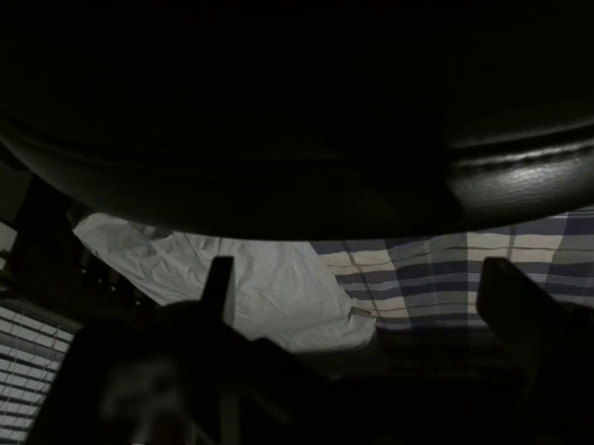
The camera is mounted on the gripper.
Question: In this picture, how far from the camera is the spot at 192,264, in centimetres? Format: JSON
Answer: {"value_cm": 77.4}

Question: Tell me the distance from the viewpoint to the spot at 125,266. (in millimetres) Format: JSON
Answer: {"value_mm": 805}

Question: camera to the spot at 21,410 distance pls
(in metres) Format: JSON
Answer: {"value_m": 0.802}

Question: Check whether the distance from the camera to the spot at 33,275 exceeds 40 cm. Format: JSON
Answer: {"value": true}

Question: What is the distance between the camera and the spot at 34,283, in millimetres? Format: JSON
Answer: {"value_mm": 802}

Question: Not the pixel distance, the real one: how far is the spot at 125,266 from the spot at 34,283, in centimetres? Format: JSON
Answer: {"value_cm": 17.2}

